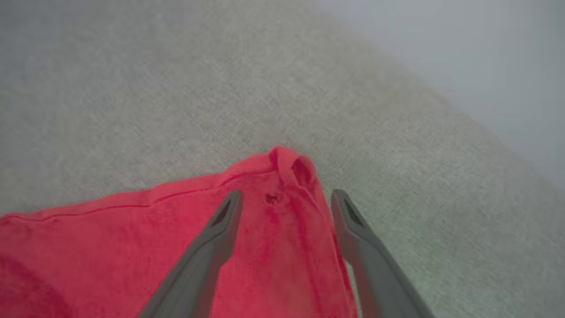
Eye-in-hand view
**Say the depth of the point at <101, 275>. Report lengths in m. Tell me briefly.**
Roughly 0.126 m from the viewpoint.

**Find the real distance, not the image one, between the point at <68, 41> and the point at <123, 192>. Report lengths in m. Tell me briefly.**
About 0.142 m.

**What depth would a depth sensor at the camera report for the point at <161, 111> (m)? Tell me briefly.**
Close to 0.158 m.

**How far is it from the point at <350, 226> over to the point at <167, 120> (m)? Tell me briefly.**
Around 0.141 m, point to point.

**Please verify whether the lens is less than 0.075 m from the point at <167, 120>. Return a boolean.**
false

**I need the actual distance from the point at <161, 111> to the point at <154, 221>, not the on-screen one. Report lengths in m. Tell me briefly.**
About 0.078 m.

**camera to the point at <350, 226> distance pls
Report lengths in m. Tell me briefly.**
Roughly 0.081 m from the viewpoint.

